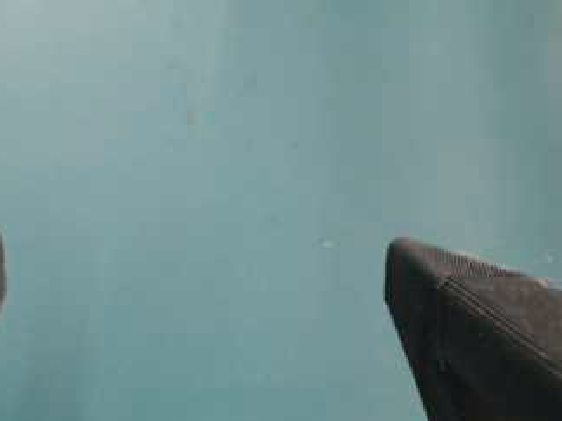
Tell me the distance from the viewpoint to the spot at (292, 139). -> 25.8 cm.
Tell me the distance from the viewpoint to the spot at (490, 203). -> 25.7 cm.
Tell me the distance from the viewpoint to the spot at (460, 85). -> 27.0 cm.
Tell me the distance from the viewpoint to the spot at (99, 375). -> 22.8 cm.
Tell me the distance from the viewpoint to the spot at (71, 295). -> 23.5 cm.
Tell me the distance from the viewpoint to the spot at (340, 309). -> 24.1 cm.
For the log: distance between the spot at (340, 309) and the spot at (71, 295)? -> 5.8 cm.
